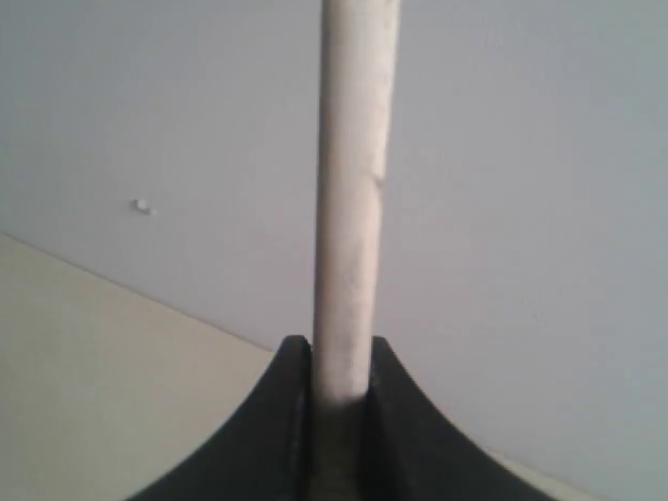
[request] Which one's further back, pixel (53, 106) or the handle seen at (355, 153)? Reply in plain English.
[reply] Looking at pixel (53, 106) and the handle seen at (355, 153), the one further back is pixel (53, 106).
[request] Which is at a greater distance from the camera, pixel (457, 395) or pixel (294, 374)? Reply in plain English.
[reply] Checking pixel (457, 395) against pixel (294, 374), the farther from the camera turns out to be pixel (457, 395).
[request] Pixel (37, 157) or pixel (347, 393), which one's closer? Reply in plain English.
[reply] From the camera's viewpoint, the closer of pixel (347, 393) and pixel (37, 157) is pixel (347, 393).
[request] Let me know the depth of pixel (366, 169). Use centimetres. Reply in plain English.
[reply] From the viewpoint of this photo, pixel (366, 169) is 7.4 cm away.
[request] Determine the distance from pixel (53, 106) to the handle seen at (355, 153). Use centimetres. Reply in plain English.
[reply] The Euclidean distance from pixel (53, 106) to the handle seen at (355, 153) measures 51.9 cm.
